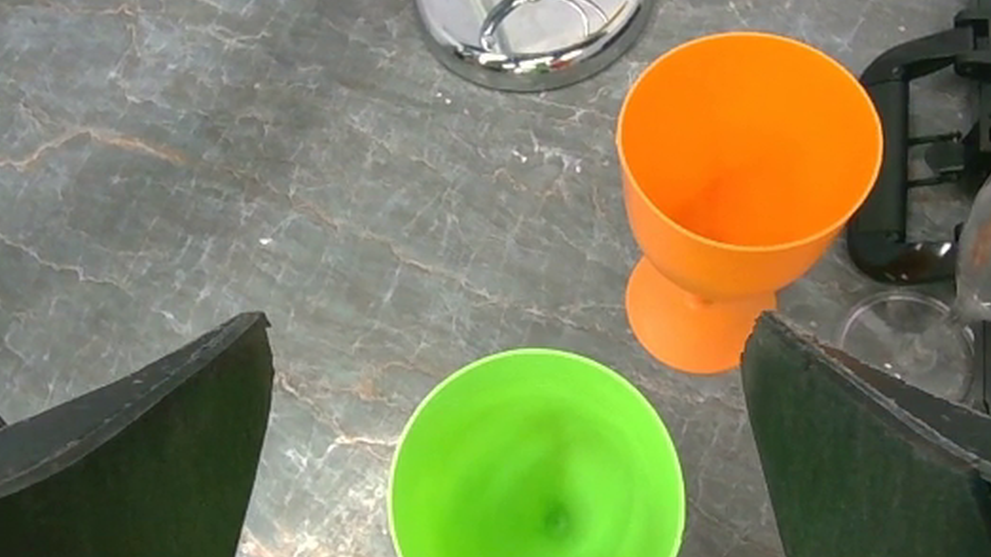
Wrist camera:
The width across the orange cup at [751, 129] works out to 8cm.
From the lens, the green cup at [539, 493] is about 32cm away.
